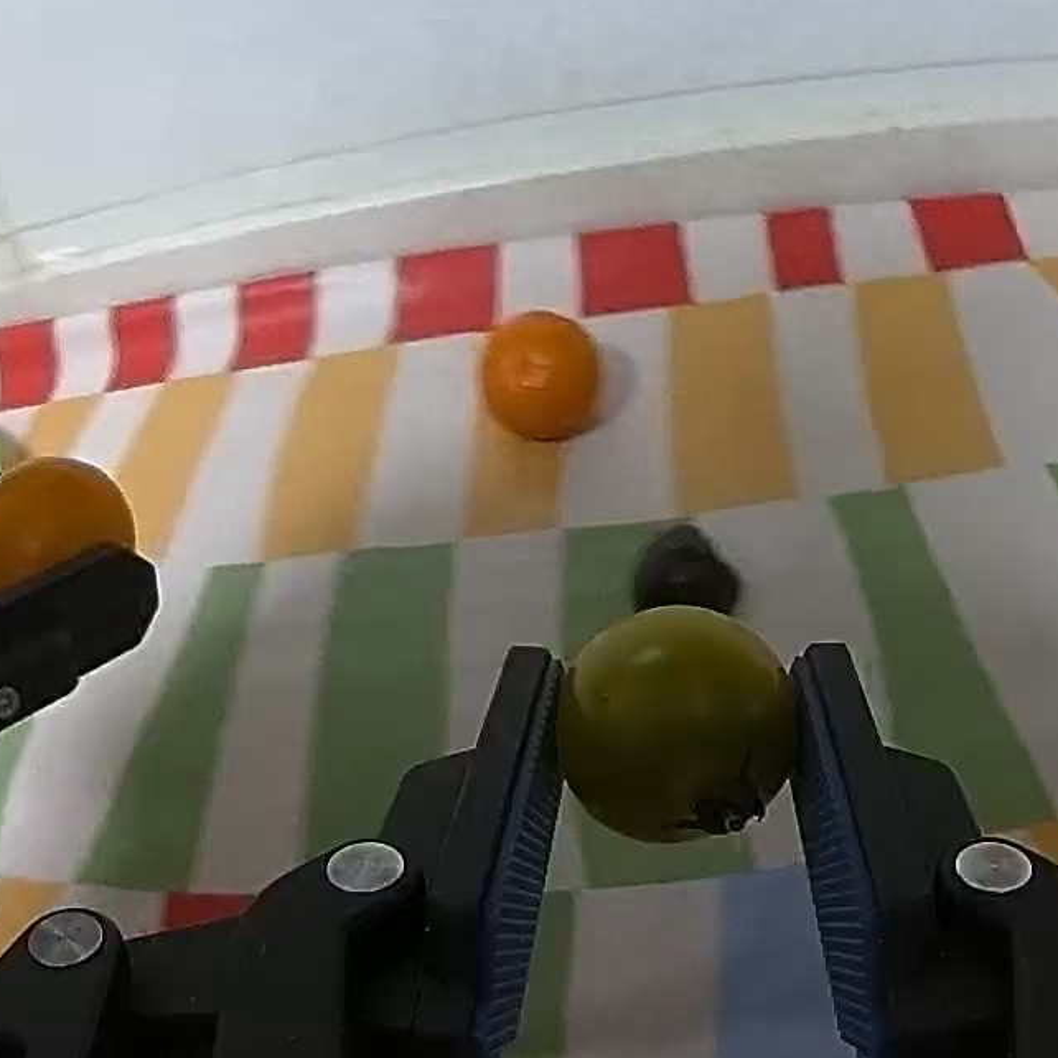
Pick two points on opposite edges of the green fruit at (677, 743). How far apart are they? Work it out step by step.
Real size: about 2.6 cm
Edges: (677, 605), (677, 841)
Apparent size = 841 - 605 = 236 px
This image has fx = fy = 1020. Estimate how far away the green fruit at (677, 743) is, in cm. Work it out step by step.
Distance = focal length * real size / apparent size = 1020 * 2.6 / 236 = 11.2 cm
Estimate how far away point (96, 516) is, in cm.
15.3
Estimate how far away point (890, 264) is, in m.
0.383
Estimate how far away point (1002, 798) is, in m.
0.213
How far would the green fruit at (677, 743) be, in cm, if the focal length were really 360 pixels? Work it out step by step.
Distance = focal length * real size / apparent size = 360 * 2.6 / 236 = 4.0 cm
